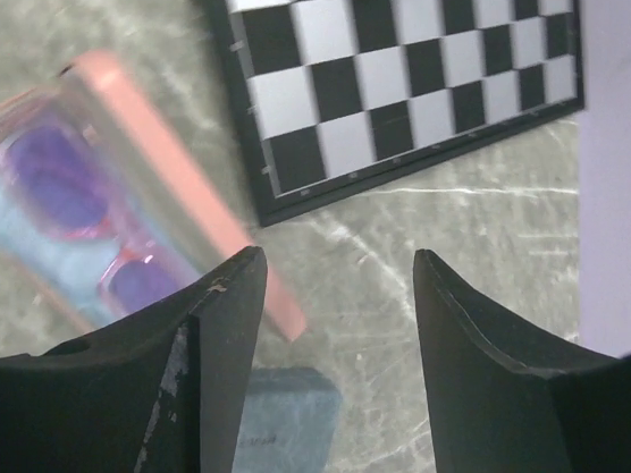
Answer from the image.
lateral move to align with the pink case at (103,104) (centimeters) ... 9.0 left
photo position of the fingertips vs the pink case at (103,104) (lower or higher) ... lower
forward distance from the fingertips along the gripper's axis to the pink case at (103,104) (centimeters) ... 6.5
